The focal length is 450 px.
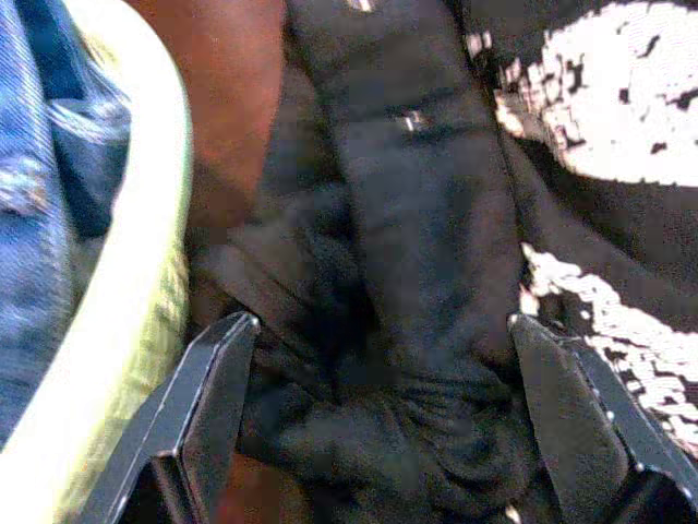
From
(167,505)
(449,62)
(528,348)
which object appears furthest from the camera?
(449,62)

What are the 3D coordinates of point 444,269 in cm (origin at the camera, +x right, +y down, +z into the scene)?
(2.3, 0.2, 11.0)

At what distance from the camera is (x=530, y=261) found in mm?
125

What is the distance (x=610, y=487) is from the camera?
66mm

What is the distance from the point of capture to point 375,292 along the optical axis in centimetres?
11.2

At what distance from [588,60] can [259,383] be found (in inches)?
4.46

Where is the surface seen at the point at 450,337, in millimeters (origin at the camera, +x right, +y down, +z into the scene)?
(23, 18, 105)

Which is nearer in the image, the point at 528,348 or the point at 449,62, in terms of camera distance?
the point at 528,348

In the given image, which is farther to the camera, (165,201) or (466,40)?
(466,40)

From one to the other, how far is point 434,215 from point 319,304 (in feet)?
0.12

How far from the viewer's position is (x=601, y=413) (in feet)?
0.23

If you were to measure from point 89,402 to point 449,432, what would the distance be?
0.245 feet

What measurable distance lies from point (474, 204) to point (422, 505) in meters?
0.07

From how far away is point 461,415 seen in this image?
0.10m

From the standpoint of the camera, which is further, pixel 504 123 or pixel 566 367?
pixel 504 123

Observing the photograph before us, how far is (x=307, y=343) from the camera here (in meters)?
0.11

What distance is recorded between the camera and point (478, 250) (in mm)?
113

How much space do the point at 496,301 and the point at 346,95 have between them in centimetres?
7.5

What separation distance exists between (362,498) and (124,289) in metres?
0.07

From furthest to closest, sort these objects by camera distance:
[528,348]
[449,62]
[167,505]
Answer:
[449,62] > [528,348] > [167,505]

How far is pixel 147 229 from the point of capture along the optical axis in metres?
0.10

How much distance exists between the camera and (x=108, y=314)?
0.303ft

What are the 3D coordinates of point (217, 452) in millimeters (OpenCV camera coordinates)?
(-23, 33, 75)
